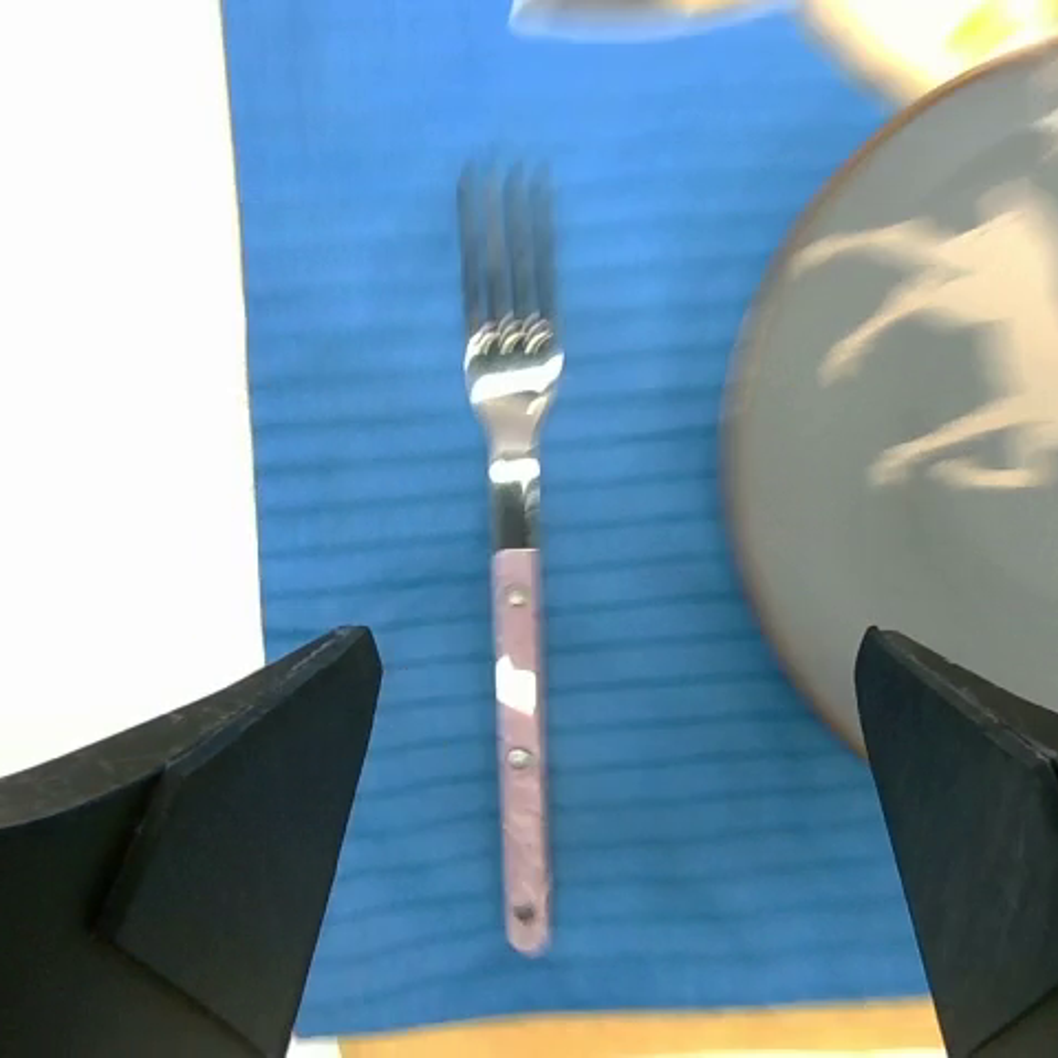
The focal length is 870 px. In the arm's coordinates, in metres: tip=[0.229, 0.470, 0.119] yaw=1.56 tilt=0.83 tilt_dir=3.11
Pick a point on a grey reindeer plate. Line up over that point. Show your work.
Grey reindeer plate: at (1028, 386)
Spot straight below the gripper: (609, 589)
Error right in the picture: about 0.121 m
Error up in the picture: about 0.059 m
Picture right, in the arm's axes = (cos(yaw), sin(yaw)) = (cos(1.56), sin(1.56)) = (0.011, 1.000)
Picture up, in the arm's axes = (-sin(yaw), cos(yaw)) = (-1.000, 0.011)
Move = error right * picture right + error up * picture up = 0.121 * (0.011, 1.000) + 0.059 * (-1.000, 0.011) = (-0.058, 0.122) m
Goal = tip + move = (0.229, 0.470) + (-0.058, 0.122) = (0.171, 0.592) m
Length of the move = sqrt((-0.058)^2 + 0.122^2) = 0.135 m
Already lined up (within 0.02 m)? 0.135 >= 0.02, so no
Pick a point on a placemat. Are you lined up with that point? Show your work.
Placemat: at (724, 865)
Spot straight below the gripper: (609, 589)
Error right in the picture: about 0.033 m
Error up in the picture: about -0.082 m
Picture right, in the arm's axes = (cos(yaw), sin(yaw)) = (cos(1.56), sin(1.56)) = (0.011, 1.000)
Picture up, in the arm's axes = (-sin(yaw), cos(yaw)) = (-1.000, 0.011)
Move = error right * picture right + error up * picture up = 0.033 * (0.011, 1.000) + (-0.082) * (-1.000, 0.011) = (0.082, 0.032) m
Goal = tip + move = (0.229, 0.470) + (0.082, 0.032) = (0.311, 0.502) m
Length of the move = sqrt(0.082^2 + 0.032^2) = 0.088 m
Lined up (within 0.02 m)? 0.088 >= 0.02, so no
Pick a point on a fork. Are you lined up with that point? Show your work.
Fork: at (514, 358)
Spot straight below the gripper: (609, 589)
Error right in the picture: about -0.028 m
Error up in the picture: about 0.068 m
Picture right, in the arm's axes = (cos(yaw), sin(yaw)) = (cos(1.56), sin(1.56)) = (0.011, 1.000)
Picture up, in the arm's axes = (-sin(yaw), cos(yaw)) = (-1.000, 0.011)
Move = error right * picture right + error up * picture up = -0.028 * (0.011, 1.000) + 0.068 * (-1.000, 0.011) = (-0.068, -0.027) m
Goal = tip + move = (0.229, 0.470) + (-0.068, -0.027) = (0.161, 0.443) m
Length of the move = sqrt((-0.068)^2 + (-0.027)^2) = 0.073 m
Lined up (within 0.02 m)? 0.073 >= 0.02, so no
